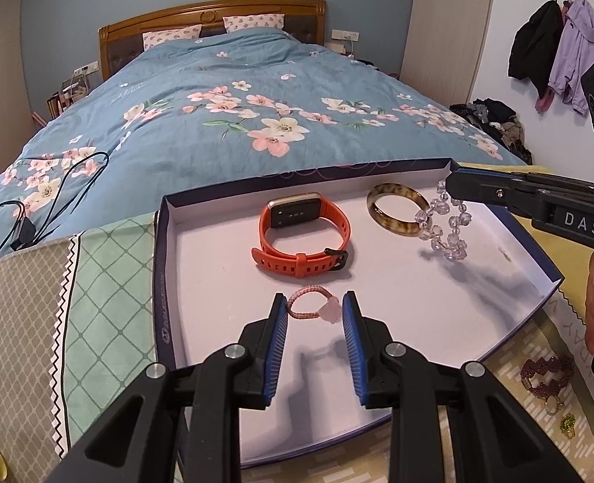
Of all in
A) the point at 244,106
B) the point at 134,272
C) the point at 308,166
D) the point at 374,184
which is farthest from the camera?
the point at 244,106

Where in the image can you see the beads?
(443, 231)

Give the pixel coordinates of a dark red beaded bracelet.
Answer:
[546,371]

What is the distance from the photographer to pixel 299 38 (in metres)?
1.590

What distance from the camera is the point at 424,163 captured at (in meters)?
0.251

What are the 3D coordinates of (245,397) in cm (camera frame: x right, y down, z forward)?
(-1.5, 4.5, 6.6)

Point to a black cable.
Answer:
[22,231]

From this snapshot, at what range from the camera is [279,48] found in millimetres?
1291

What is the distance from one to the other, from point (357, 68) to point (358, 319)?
1323 millimetres

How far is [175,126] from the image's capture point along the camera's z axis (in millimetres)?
429

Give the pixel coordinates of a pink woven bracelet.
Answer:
[311, 306]

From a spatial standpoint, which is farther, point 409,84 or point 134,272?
point 409,84

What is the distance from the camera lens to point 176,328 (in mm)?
142

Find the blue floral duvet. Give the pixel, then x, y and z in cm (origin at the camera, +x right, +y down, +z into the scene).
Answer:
[233,127], at (-11.5, -20.2, 43.6)

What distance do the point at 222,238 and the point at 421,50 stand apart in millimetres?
2530

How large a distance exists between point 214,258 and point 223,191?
54 millimetres

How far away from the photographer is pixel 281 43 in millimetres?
1324

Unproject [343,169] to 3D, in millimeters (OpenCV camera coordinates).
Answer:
(41, -64, 226)

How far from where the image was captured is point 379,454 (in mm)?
103

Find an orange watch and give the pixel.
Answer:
(302,235)

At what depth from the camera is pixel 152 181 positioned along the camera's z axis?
34.5 cm

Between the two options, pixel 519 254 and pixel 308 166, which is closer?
pixel 519 254

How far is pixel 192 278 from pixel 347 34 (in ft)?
7.954
